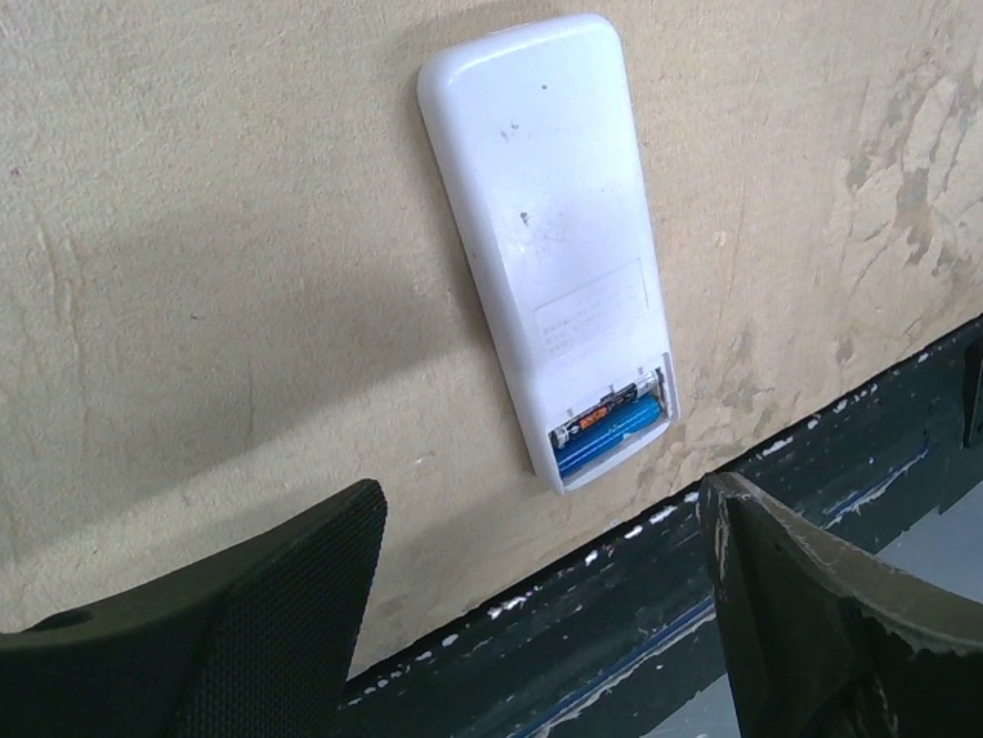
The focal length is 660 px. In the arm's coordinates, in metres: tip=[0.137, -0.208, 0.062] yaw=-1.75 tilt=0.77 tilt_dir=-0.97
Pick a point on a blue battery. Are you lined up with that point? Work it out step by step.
Blue battery: pixel (632, 415)
Going straight down, the gripper lands at: (447, 405)
Error right in the image ≈ 0.059 m
Error up in the image ≈ -0.013 m
Image right, in the arm's axes = (cos(yaw), sin(yaw)) = (cos(-1.75), sin(-1.75)) = (-0.178, -0.984)
Image up, in the arm's axes = (-sin(yaw), cos(yaw)) = (0.984, -0.178)
Move = error right × image right + error up × image up = 0.059 × (-0.178, -0.984) + (-0.013) × (0.984, -0.178) = (-0.023, -0.056) m
New position = tip + move = (0.137, -0.208) + (-0.023, -0.056) = (0.114, -0.264) m
Distance to move = √((-0.023)² + (-0.056)²) = 0.061 m
Lined up (within 0.02 m)? 0.061 ≥ 0.02, so no
